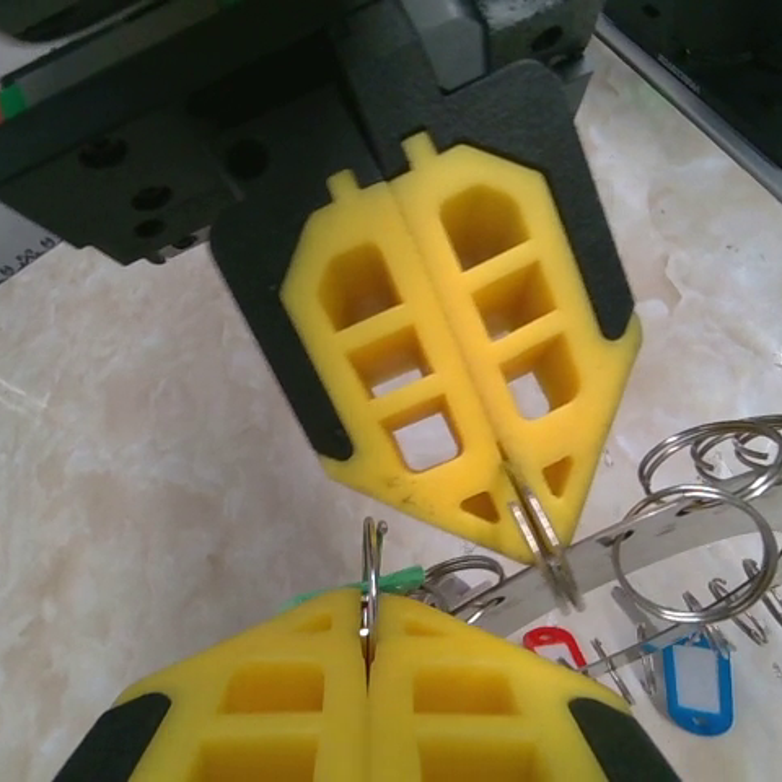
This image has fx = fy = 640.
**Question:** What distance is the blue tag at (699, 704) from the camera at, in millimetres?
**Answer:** 240 millimetres.

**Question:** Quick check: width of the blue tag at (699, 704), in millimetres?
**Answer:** 23 millimetres.

